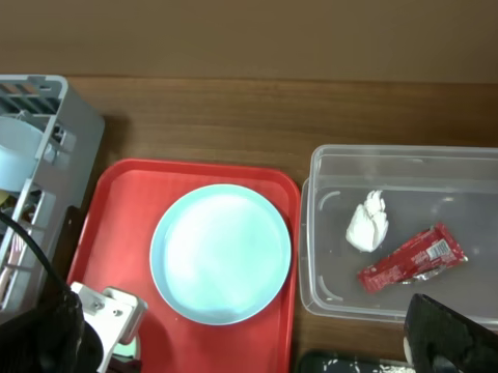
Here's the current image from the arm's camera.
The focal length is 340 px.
The straight-line distance between the gripper tips and the red wrapper is 15 inches.
Measured sideways from the fingers, the position of the white napkin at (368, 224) is 6 inches right.
Looking down the gripper's axis, the fingertips are behind the white napkin by 11 inches.
